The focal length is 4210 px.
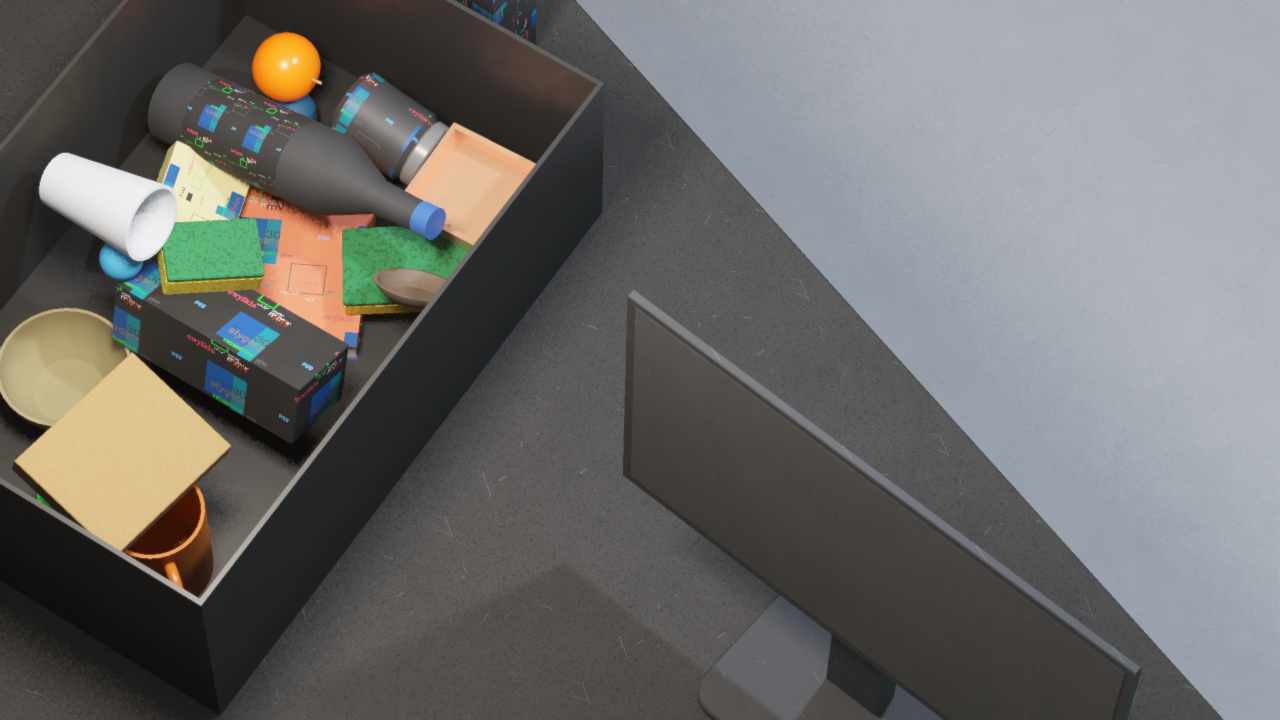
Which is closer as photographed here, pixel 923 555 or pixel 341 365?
pixel 923 555

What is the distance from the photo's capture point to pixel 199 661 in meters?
3.527

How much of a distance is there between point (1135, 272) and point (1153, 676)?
130.3 cm

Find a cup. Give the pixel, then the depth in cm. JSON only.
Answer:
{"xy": [111, 204], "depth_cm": 361.2}

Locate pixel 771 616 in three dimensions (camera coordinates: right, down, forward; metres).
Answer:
(0.114, 0.222, 3.650)

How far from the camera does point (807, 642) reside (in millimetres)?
3639

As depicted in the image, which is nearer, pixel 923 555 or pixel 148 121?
pixel 923 555

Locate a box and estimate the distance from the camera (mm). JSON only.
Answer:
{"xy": [234, 350], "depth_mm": 3638}

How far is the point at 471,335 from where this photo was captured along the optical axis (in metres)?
3.691

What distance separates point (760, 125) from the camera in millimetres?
4968

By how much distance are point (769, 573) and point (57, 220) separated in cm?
75.9

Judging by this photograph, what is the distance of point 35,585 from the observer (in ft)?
11.880

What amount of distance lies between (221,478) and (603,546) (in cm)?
34.3

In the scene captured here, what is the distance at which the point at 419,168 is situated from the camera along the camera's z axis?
3.795 metres

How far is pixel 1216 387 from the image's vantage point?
15.776ft

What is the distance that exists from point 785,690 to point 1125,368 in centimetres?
130.6

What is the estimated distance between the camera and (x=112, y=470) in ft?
11.671

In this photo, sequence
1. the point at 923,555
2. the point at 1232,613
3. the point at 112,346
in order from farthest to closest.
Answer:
1. the point at 1232,613
2. the point at 112,346
3. the point at 923,555

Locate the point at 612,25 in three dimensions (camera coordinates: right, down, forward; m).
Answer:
(-0.033, -0.400, 5.032)
